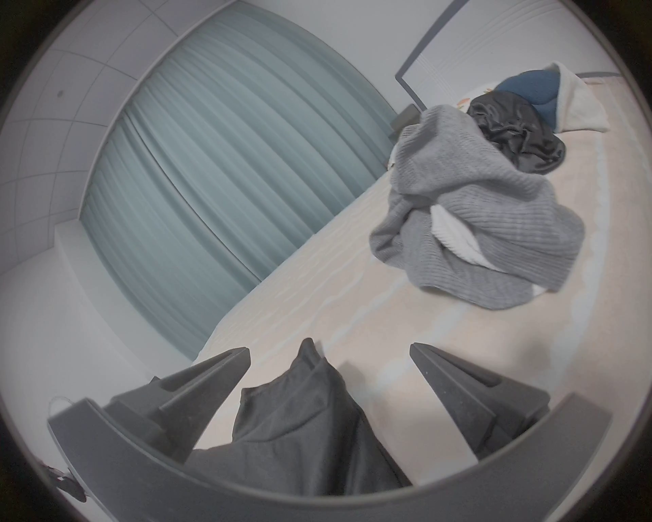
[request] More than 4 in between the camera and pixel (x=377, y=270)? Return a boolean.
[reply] true
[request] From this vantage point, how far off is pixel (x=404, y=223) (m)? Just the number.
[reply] 0.195
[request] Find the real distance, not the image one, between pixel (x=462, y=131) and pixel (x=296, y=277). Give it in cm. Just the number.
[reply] 47.2
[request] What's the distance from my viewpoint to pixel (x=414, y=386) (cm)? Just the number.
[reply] 8.8
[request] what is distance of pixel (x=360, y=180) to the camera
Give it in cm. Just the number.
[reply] 118.8
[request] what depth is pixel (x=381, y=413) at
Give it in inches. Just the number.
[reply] 3.4
